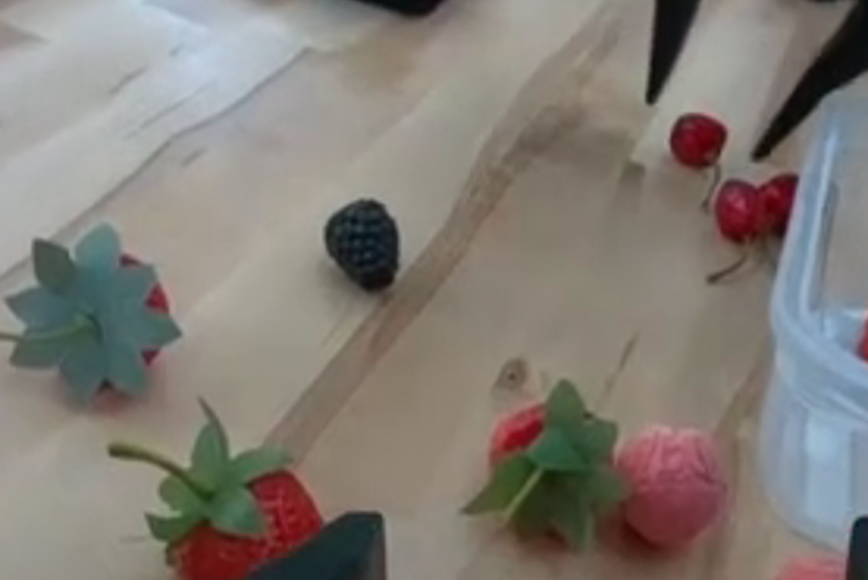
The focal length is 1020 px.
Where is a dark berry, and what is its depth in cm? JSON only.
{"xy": [358, 239], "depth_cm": 31.2}
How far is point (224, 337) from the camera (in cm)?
28.7
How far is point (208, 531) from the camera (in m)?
0.214
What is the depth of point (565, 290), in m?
0.337
